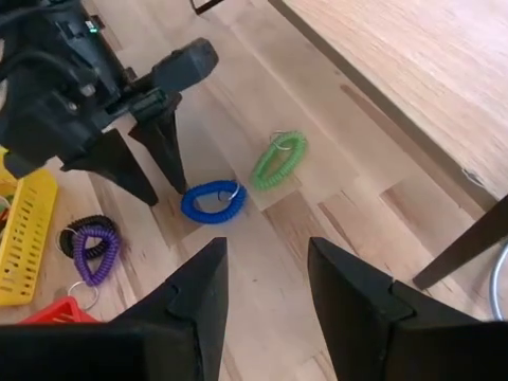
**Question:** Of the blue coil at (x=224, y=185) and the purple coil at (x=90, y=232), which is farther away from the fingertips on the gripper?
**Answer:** purple coil

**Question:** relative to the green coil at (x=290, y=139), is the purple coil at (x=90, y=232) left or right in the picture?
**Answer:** left

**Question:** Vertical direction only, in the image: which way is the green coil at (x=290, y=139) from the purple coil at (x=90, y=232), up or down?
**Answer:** up

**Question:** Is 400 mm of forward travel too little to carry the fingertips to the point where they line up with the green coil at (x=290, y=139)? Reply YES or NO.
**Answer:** NO.

